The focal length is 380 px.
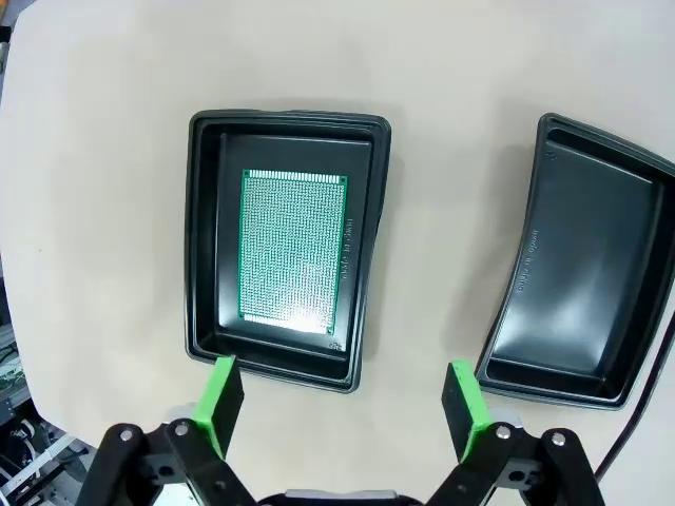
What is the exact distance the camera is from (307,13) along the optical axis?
0.783ft

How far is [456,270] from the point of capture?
25.9cm

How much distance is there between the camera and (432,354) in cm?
27.5

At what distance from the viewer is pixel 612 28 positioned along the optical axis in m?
0.193

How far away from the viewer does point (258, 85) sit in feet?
0.845

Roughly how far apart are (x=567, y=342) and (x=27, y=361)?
63.7 centimetres

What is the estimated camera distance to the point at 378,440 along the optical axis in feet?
0.988

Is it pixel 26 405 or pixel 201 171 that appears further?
pixel 26 405

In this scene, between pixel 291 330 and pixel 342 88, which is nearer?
pixel 342 88

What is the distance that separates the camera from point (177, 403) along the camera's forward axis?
1.107 feet

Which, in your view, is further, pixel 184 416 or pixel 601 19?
pixel 601 19

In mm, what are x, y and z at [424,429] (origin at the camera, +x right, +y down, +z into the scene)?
(74, 140, 291)

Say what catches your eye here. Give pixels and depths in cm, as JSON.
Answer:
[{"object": "filled tray", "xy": [201, 242], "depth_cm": 27.1}, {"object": "bcb", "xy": [291, 254], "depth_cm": 27.9}, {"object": "empty tray", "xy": [579, 273], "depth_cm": 23.9}]

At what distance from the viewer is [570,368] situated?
253 mm

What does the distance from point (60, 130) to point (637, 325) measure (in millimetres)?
558

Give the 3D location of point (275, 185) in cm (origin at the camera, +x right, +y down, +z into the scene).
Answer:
(-4.5, -5.7, 27.0)

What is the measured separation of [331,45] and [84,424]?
0.517m

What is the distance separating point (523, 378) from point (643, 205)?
163 mm
